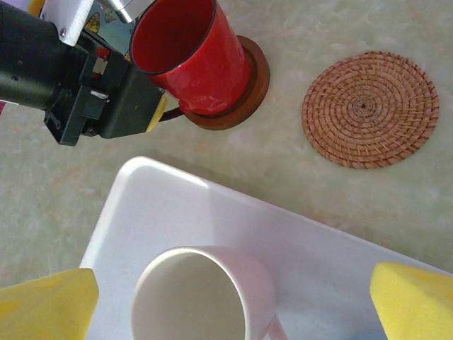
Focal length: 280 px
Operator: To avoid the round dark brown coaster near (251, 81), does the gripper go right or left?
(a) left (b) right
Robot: (a) left
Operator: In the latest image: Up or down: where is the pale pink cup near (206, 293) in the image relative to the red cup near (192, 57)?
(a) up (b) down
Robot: (b) down
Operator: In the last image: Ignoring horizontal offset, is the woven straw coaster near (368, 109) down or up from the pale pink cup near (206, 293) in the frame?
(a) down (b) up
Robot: (b) up
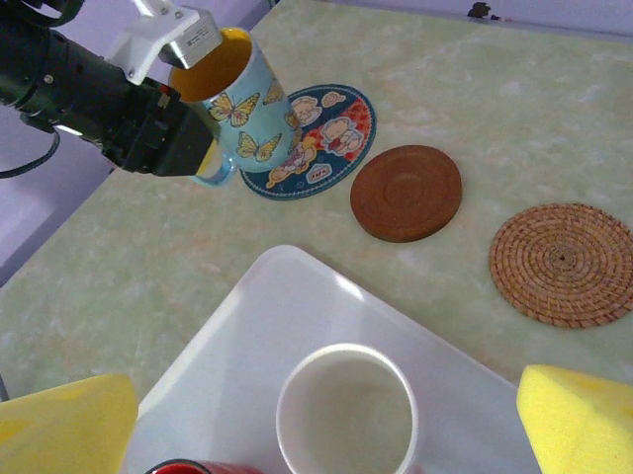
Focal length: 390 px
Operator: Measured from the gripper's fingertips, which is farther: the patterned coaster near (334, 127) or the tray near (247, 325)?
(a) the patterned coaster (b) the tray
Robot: (a) the patterned coaster
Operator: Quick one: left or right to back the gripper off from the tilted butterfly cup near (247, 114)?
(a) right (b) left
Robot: (a) right
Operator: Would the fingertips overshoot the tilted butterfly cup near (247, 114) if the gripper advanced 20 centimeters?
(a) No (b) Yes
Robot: (a) No
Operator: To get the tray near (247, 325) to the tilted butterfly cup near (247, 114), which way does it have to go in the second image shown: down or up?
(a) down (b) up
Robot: (b) up
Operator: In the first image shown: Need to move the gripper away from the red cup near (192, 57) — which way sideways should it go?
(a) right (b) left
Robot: (a) right
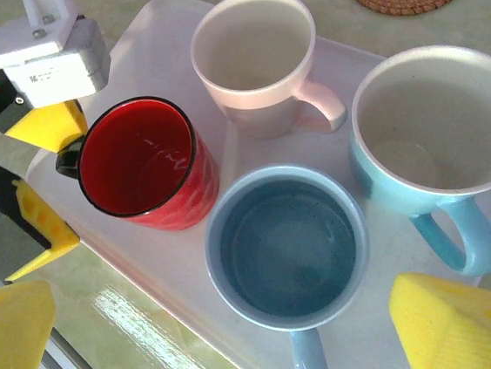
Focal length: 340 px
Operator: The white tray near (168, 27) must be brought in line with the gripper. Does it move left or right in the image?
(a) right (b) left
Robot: (a) right
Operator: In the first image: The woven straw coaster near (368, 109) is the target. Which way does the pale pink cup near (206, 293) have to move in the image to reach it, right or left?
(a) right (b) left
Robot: (a) right
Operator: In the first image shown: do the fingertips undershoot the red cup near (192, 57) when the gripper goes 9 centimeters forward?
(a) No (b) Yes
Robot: (b) Yes
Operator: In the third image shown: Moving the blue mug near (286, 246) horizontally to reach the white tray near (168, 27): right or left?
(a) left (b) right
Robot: (a) left
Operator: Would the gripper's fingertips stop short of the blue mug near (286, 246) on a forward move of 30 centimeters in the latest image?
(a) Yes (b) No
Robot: (b) No
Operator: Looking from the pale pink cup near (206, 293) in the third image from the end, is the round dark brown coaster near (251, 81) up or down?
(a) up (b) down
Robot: (a) up
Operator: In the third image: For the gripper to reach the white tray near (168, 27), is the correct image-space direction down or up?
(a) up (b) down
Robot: (a) up
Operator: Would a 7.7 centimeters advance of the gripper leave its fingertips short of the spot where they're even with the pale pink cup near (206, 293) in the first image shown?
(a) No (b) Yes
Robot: (b) Yes
